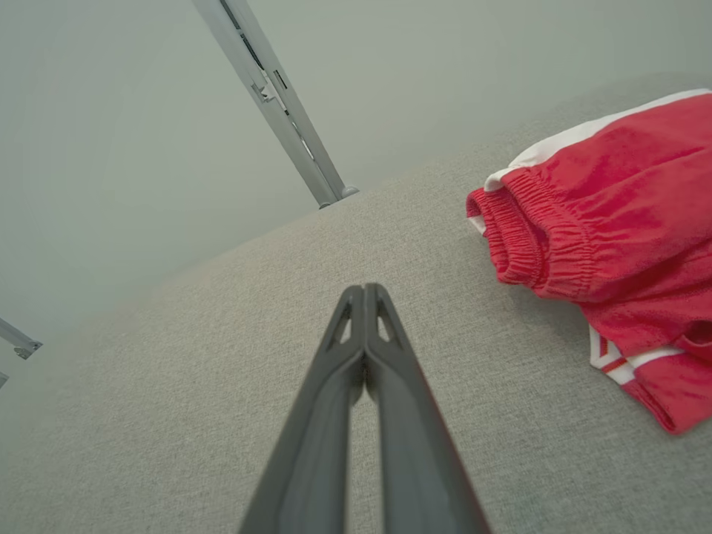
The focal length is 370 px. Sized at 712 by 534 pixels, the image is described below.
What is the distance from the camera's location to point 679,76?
0.381 metres

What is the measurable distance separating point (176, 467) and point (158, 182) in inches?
25.70

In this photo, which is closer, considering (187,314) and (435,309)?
(435,309)

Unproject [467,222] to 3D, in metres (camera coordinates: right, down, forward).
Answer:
(0.095, -0.037, 0.315)

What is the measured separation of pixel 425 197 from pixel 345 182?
42.7 centimetres

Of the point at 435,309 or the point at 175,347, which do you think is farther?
the point at 175,347

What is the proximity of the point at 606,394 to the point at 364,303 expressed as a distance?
0.159 m

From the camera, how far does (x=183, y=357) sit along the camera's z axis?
1.157ft

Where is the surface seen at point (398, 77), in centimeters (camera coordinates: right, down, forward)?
(7.6, -34.0, 65.4)

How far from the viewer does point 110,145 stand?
27.69 inches

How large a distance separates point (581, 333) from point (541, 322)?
2.1 centimetres

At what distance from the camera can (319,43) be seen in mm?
619

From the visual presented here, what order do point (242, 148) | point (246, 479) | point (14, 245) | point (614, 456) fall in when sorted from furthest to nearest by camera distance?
point (14, 245), point (242, 148), point (246, 479), point (614, 456)

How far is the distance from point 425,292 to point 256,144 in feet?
1.854

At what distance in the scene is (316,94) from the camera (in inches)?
26.38

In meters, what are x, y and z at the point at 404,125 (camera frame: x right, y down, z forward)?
(0.094, -0.272, 0.707)

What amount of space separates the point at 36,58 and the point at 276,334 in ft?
2.318

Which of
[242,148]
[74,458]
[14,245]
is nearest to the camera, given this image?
[74,458]

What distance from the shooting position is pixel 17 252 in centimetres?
84.7

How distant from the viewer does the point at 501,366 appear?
0.213 m

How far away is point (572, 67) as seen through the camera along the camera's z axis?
64.7cm

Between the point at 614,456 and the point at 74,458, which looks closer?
the point at 614,456

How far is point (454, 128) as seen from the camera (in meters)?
0.712
